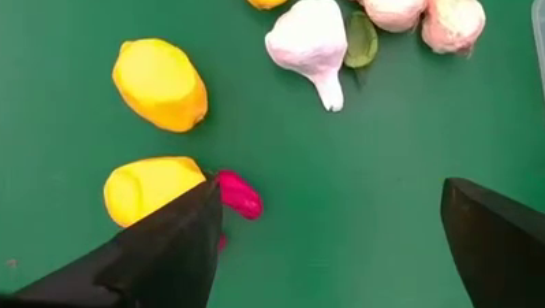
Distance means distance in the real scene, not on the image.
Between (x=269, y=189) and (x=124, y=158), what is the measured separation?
111mm

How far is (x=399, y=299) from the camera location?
1.039ft

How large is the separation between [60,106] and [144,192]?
113 millimetres

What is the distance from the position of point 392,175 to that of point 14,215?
283 millimetres

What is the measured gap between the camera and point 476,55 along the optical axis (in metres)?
0.317

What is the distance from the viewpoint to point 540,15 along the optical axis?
30.7 cm

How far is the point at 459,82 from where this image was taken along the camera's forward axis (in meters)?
0.317

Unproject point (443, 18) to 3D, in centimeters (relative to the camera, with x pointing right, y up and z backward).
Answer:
(11.3, 8.9, -28.6)

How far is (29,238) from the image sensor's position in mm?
338

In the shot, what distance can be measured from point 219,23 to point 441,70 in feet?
0.552

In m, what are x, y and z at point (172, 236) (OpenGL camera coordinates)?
(-0.017, -0.014, -0.080)

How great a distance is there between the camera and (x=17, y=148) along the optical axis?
0.340m

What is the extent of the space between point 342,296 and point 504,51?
212 millimetres

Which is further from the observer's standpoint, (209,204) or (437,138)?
(437,138)

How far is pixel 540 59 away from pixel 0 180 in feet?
1.343

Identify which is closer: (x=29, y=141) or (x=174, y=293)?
(x=174, y=293)

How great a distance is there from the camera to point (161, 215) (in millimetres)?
89

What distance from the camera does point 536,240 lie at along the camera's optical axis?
0.232ft

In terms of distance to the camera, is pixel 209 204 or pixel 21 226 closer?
pixel 209 204

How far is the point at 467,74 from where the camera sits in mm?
317

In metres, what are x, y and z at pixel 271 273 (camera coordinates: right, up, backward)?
(-0.001, -0.085, -0.324)
